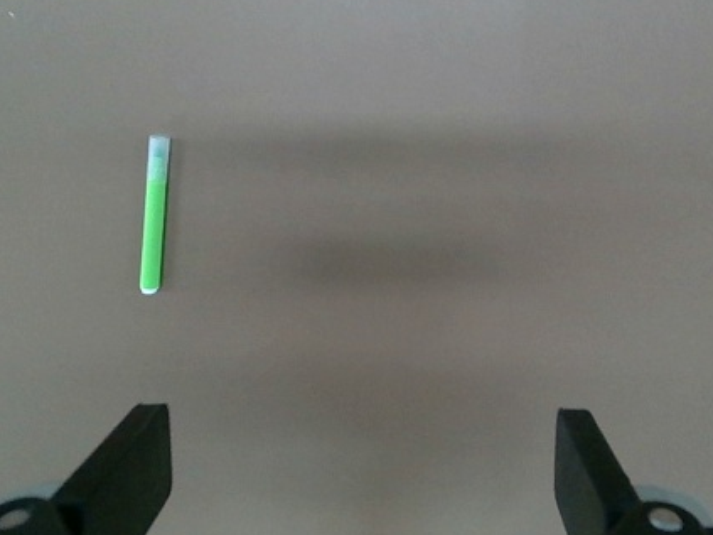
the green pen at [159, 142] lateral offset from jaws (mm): left: 185
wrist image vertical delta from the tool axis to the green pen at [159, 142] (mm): up: 56
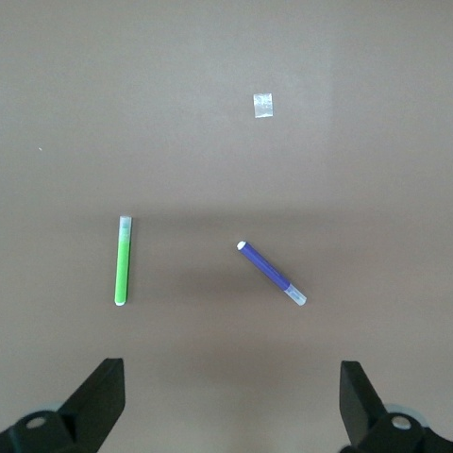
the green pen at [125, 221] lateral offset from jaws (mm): left: 175
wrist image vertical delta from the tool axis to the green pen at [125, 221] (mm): up: 45
